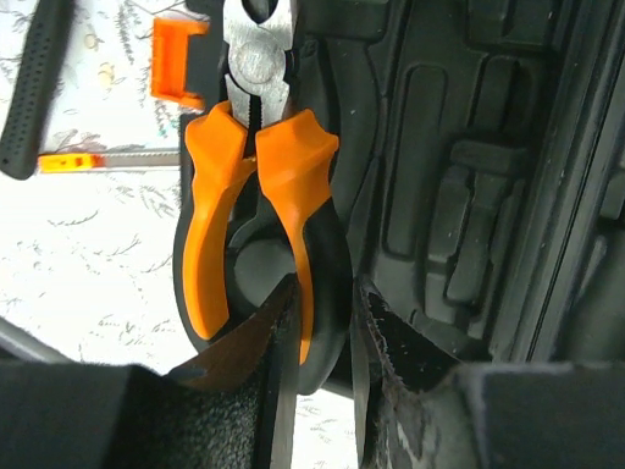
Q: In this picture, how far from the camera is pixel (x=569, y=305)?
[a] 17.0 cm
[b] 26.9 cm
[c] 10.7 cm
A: a
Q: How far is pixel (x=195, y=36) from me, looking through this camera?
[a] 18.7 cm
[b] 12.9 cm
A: a
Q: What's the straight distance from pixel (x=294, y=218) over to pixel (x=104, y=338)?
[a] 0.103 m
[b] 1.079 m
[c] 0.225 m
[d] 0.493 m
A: c
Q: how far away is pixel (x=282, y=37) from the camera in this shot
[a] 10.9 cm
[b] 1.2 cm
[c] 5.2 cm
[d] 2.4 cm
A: a
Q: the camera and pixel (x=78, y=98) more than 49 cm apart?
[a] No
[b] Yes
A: a
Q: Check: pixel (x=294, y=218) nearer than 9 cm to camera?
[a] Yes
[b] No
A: b
